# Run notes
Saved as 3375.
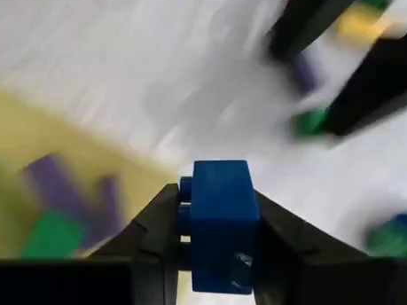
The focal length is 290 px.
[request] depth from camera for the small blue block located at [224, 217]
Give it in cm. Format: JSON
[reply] {"answer_cm": 7.9}
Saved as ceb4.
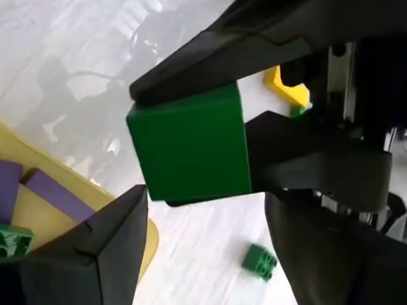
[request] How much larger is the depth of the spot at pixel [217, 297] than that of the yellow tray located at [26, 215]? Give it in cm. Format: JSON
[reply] {"answer_cm": 12.7}
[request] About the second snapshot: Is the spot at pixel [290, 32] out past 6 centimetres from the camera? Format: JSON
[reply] {"answer": true}
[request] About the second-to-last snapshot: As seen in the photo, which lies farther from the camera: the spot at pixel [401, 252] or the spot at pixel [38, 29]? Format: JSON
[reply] {"answer": "spot at pixel [401, 252]"}
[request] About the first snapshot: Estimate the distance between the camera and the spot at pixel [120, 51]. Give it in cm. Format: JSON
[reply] {"answer_cm": 24.5}
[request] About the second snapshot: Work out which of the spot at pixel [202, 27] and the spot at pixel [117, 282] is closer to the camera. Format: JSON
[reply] {"answer": "spot at pixel [117, 282]"}
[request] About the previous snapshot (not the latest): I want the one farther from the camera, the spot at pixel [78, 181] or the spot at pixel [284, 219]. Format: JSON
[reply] {"answer": "spot at pixel [78, 181]"}
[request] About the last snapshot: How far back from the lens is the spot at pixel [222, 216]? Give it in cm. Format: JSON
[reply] {"answer_cm": 33.3}
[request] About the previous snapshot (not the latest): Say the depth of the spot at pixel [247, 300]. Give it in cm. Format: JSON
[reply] {"answer_cm": 26.1}
